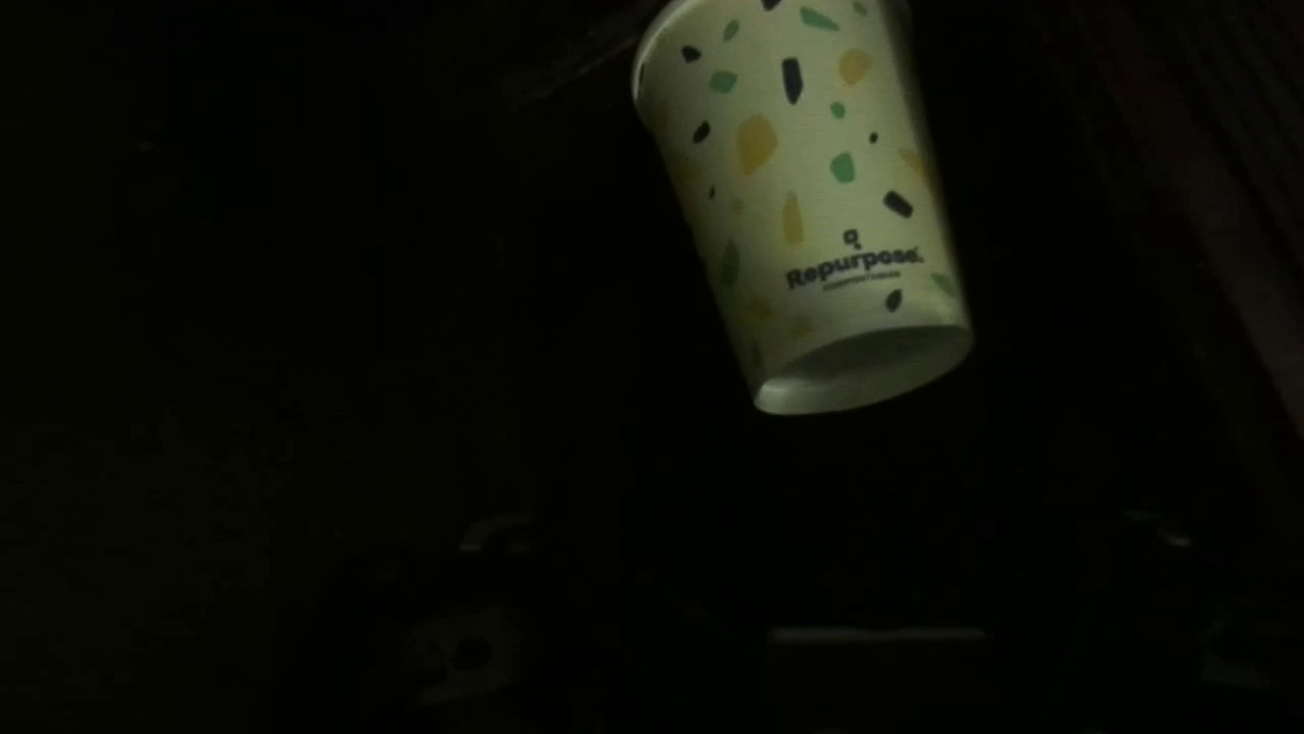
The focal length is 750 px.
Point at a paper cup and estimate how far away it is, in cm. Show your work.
Location: (776, 100)
Endpoints: (688, 220), (931, 170)
Size in pixels = sqrt((931 - 688)**2 + (220 - 170)**2) = 248 px
Actual size ~ 6.7 cm
Distance = focal length * actual size / size in pixels = 750 * 6.7 / 248 = 20.3 cm
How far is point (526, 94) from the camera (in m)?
0.253
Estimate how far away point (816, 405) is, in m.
0.219
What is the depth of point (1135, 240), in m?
0.157
